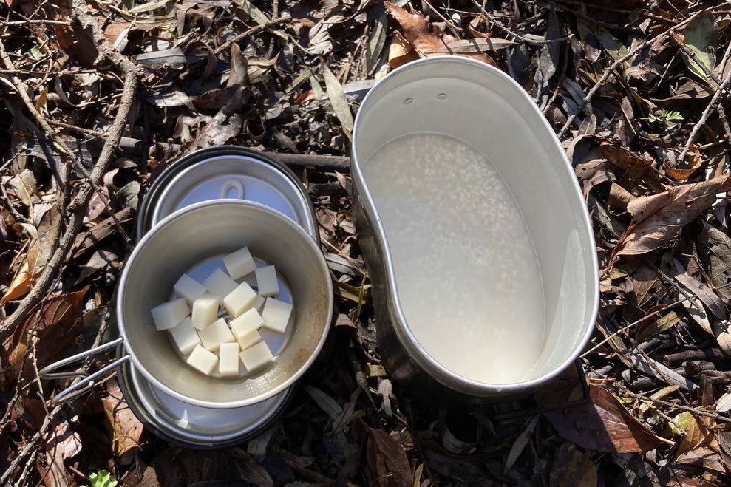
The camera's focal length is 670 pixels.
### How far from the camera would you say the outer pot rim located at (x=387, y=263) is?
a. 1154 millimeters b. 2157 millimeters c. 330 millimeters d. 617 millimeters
c.

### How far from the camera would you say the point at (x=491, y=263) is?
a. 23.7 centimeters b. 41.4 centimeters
b.

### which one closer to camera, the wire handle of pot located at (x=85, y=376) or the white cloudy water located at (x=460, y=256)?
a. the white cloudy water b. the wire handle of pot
b.

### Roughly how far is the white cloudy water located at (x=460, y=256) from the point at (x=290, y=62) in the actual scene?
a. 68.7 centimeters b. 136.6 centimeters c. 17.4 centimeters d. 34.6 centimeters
c.

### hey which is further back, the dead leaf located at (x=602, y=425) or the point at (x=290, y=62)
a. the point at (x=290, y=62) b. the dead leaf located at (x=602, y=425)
a.

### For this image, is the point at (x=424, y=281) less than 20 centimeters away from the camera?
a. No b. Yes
a.

